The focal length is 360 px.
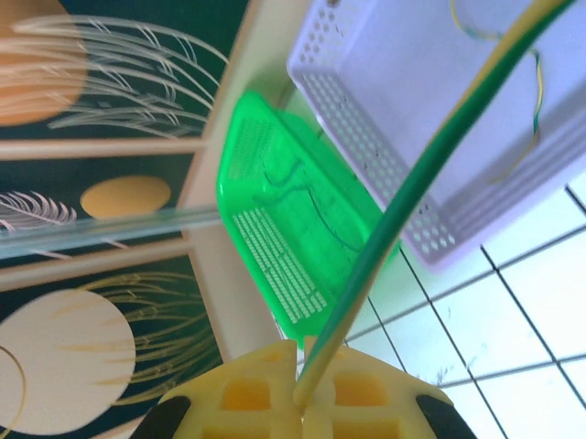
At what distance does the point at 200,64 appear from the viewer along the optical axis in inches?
21.30

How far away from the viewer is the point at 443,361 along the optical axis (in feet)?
1.491

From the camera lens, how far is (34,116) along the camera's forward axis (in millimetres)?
504

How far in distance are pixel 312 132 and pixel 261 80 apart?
5.33 inches

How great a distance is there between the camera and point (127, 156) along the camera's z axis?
2.147 feet

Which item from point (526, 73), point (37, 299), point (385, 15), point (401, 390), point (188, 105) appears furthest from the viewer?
point (37, 299)

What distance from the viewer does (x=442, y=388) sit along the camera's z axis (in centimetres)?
46.1

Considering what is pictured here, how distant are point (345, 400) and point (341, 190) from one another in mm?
364

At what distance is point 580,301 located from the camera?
0.324 m

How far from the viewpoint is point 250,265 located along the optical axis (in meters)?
0.631

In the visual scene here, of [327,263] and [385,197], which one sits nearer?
[385,197]

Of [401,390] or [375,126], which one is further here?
[375,126]

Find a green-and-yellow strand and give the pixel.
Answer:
(402, 201)

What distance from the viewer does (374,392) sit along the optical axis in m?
0.070

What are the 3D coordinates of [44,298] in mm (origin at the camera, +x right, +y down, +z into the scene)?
(-486, 147, 700)

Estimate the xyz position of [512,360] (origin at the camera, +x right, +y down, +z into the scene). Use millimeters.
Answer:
(235, 147, 383)

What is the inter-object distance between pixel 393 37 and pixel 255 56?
228 mm

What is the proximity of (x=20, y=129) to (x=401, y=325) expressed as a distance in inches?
23.98
